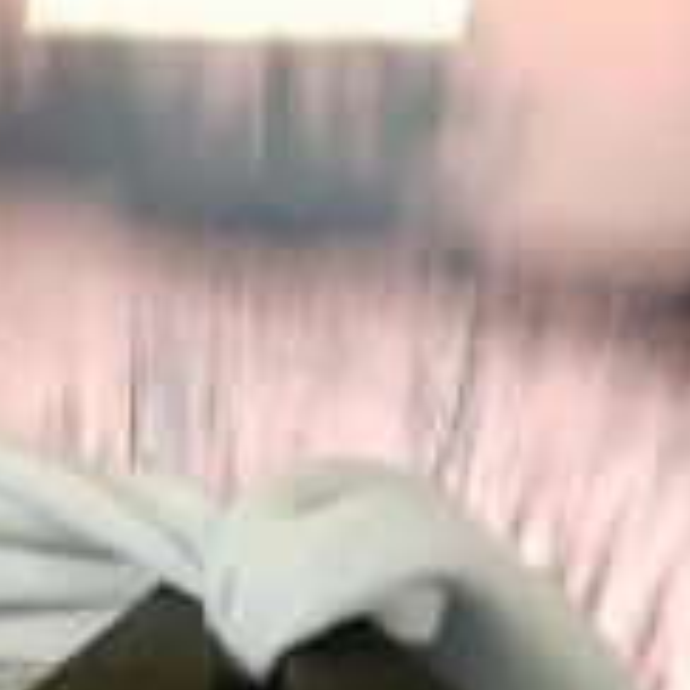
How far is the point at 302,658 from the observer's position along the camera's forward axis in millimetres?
130

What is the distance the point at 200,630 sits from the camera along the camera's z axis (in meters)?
0.136

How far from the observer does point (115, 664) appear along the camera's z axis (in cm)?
12.4

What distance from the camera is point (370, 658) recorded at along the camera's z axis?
0.422ft

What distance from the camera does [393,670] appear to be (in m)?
0.126

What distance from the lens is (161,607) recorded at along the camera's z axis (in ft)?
0.462

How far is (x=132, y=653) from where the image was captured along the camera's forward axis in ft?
0.417
